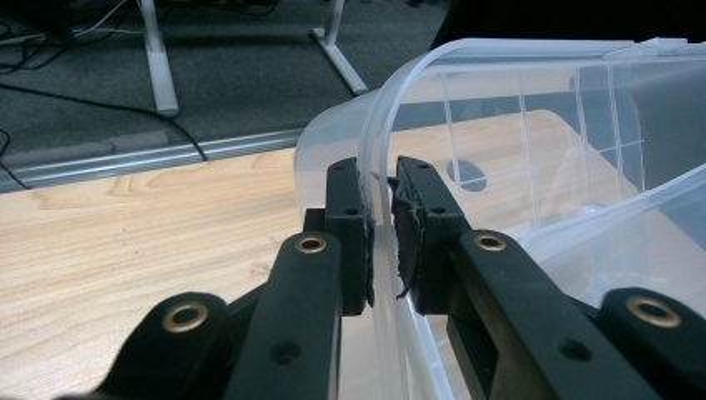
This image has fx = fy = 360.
Q: Between pixel (170,237) and pixel (29,59), what's closest to the camera?
A: It looks like pixel (170,237) is nearer.
Q: How far into the scene is pixel (218,64), counting from the camera? Measure in inches.
A: The depth is 59.5 inches.
Q: Given 20 inches, is pixel (248,242) nearer the camera than that?
A: yes
Q: Quick one: depth of pixel (185,184)? Measure in inches.
A: It's roughly 12.7 inches from the lens.
Q: Give the depth of pixel (220,110) relative to the camera. Measure in inches.
A: It's roughly 52.9 inches from the lens.
